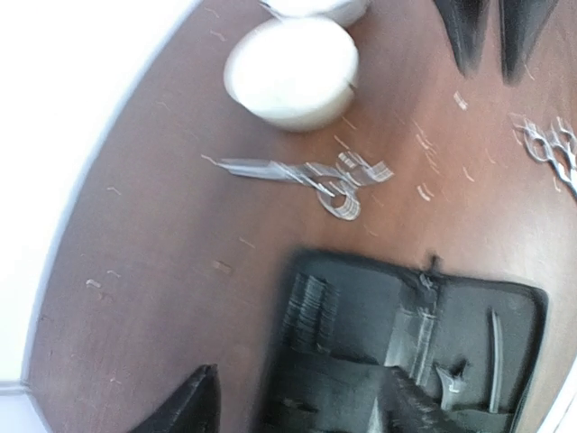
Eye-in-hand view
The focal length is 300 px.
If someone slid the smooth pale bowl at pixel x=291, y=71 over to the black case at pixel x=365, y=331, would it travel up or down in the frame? down
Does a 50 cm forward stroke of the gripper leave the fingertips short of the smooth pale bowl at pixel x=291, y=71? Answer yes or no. no
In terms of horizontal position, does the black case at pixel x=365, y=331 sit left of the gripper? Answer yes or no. no
